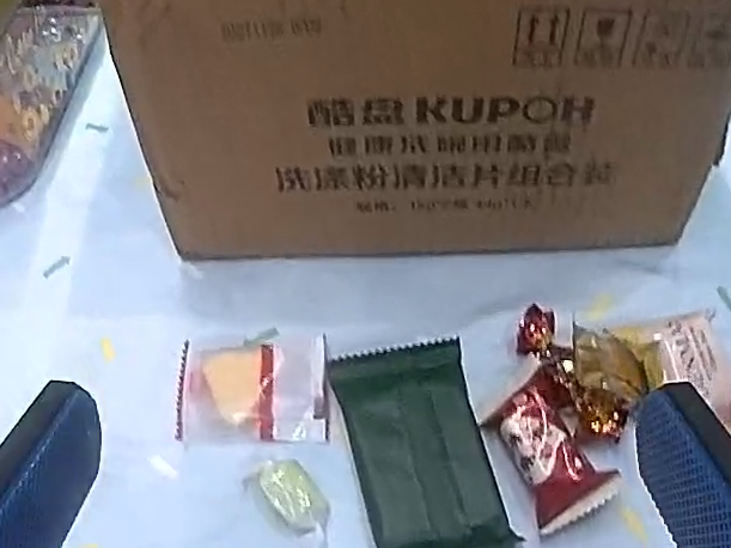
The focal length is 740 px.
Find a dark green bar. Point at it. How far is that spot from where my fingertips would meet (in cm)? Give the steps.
Where the fingertips would meet: pixel (366, 380), depth ≈ 13.1 cm
Dark green bar: pixel (421, 458), depth ≈ 25.2 cm
Ahead = object depth - fingertip depth = 25.2 - 13.1 = 12.1 cm
Right of the fingertips ≈ 1.9 cm
Down from the fingertips ≈ 6.2 cm
Total distance = sqrt(ahead^2 + right^2 + down^2) = sqrt(12.1^2 + 1.9^2 + 6.2^2) = 13.7 cm
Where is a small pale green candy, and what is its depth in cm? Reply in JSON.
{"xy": [286, 494], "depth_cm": 24.4}
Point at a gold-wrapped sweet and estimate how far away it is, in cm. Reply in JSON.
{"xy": [603, 369], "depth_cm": 25.3}
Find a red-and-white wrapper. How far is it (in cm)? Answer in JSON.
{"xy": [544, 446], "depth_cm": 24.3}
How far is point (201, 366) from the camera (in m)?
0.29
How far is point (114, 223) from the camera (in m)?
0.34
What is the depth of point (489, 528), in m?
0.23
